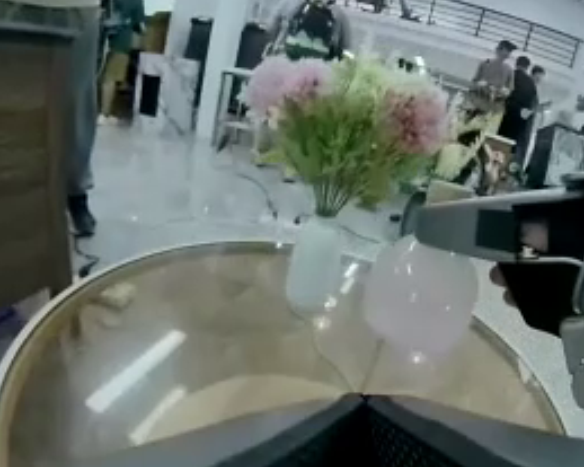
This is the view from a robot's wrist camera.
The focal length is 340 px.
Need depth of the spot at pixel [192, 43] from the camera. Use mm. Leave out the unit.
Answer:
3611
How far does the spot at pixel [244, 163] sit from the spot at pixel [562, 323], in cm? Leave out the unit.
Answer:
289.2
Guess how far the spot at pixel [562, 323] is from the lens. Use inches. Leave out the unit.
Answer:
4.8
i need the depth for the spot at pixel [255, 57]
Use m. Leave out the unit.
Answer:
3.363
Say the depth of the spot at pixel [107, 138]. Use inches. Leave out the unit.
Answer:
115.4
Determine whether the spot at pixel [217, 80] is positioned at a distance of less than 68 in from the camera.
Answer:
Nope
